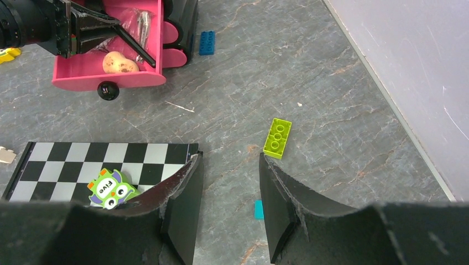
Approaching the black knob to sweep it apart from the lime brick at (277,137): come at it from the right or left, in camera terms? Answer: Right
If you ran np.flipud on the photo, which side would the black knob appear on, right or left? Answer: Left
